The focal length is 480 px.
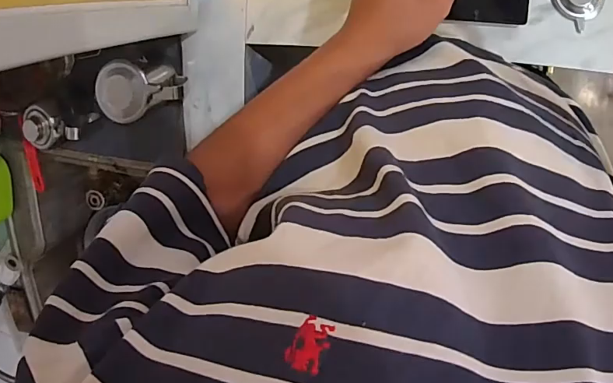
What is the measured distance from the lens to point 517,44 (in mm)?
509

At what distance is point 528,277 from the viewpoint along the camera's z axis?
20.5 cm

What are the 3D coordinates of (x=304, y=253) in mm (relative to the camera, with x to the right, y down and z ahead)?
(-1, 29, 224)

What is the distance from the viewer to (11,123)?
0.70m

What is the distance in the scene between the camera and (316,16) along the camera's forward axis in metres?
0.55

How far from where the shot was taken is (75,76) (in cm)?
62.8

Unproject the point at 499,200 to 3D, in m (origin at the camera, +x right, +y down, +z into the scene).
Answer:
(0.104, 0.007, 0.245)

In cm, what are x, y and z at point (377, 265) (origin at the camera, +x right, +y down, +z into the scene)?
(3.1, 3.3, 21.0)

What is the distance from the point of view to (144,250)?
1.005ft

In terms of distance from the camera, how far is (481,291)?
0.20 metres

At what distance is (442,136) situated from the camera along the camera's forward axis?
0.966 ft

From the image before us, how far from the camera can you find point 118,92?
523 mm
